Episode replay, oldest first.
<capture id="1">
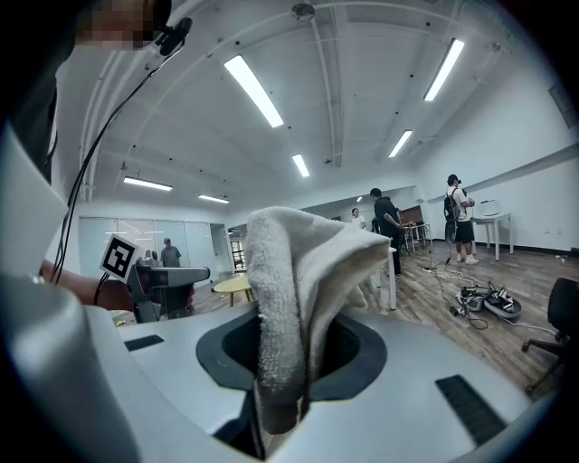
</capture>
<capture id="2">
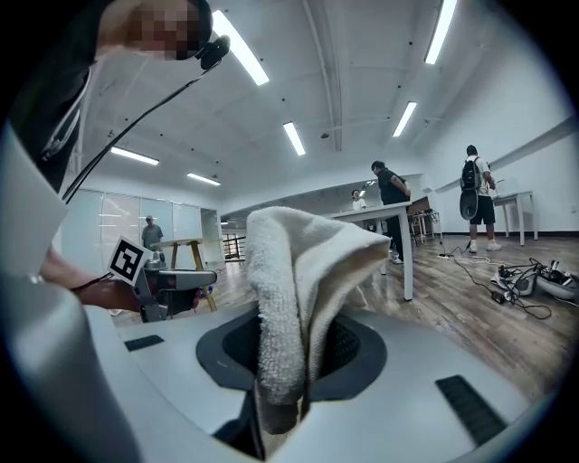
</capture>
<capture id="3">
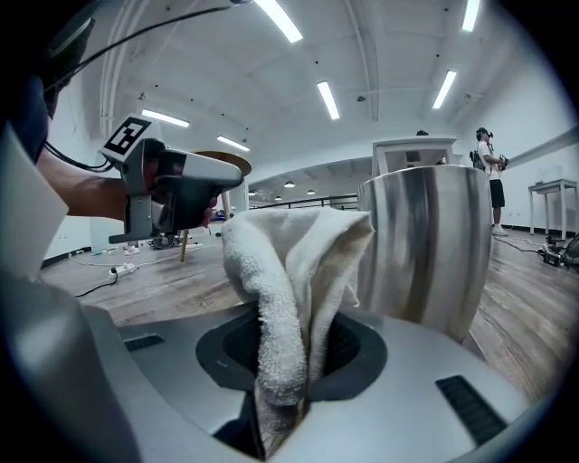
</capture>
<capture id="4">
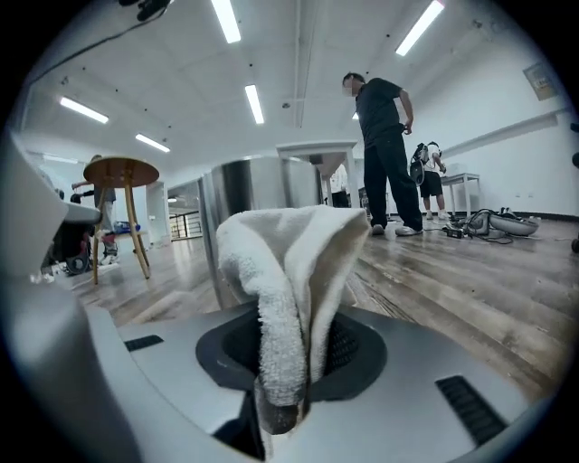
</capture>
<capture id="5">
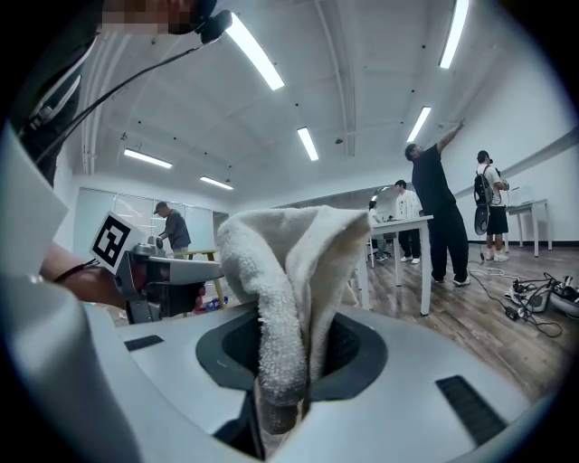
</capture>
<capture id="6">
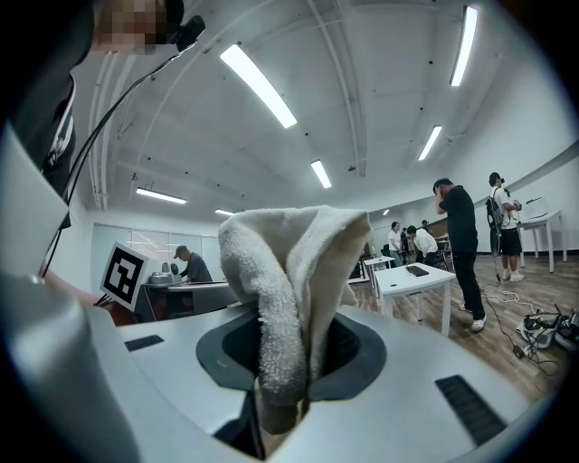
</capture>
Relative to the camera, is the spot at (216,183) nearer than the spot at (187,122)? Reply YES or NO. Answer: NO
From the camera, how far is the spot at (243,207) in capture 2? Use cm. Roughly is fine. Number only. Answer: 528
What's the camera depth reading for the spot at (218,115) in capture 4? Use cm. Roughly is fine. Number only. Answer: 304
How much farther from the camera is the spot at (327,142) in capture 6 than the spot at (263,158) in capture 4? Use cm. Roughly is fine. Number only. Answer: 266
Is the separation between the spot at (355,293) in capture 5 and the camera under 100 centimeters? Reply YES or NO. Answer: NO
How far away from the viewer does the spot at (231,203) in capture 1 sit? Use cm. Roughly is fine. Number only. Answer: 593
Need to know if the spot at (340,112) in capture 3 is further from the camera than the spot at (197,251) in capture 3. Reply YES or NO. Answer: YES
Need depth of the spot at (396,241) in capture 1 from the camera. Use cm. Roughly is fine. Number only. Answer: 223
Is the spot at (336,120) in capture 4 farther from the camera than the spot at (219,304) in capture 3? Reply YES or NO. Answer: YES
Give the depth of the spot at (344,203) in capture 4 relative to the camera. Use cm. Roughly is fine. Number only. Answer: 303
